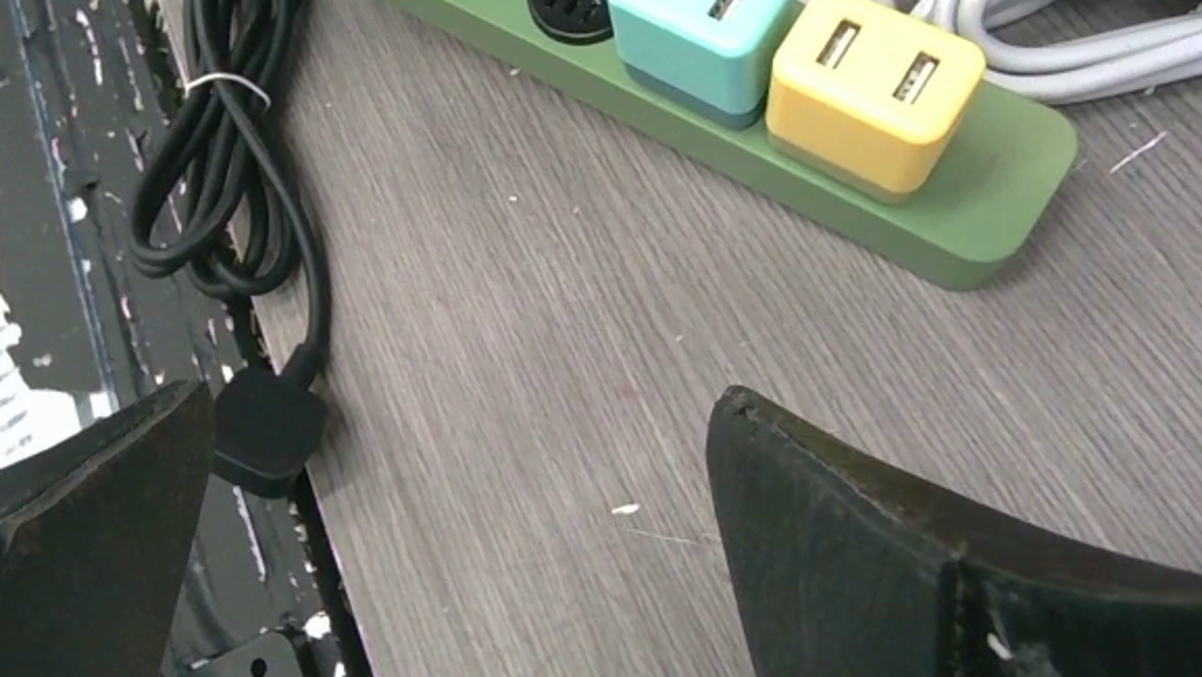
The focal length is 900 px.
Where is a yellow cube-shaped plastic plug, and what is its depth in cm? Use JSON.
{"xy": [875, 98], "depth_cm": 19.6}
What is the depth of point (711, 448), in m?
0.149
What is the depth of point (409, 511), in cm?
29.4
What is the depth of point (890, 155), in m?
0.204
